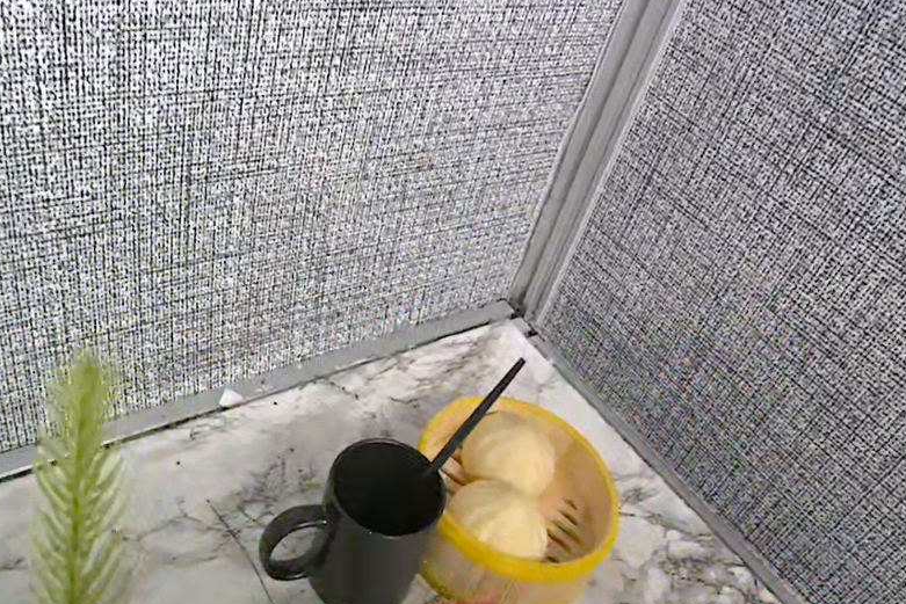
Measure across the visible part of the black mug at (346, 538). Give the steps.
Real span ≈ 11.4 cm
Edges: (318, 595), (396, 441)
Apparent span = √((396 − 318)² + (595 − 441)²) = 173 px
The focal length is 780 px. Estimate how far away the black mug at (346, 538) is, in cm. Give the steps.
Depth = focal length × real span ÷ apparent span = 780 × 11.4 ÷ 173 = 51.4 cm
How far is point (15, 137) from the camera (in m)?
0.474
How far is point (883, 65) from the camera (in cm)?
56.1
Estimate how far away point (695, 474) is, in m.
0.778
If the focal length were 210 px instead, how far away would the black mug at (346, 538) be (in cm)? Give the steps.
Depth = focal length × real span ÷ apparent span = 210 × 11.4 ÷ 173 = 13.8 cm
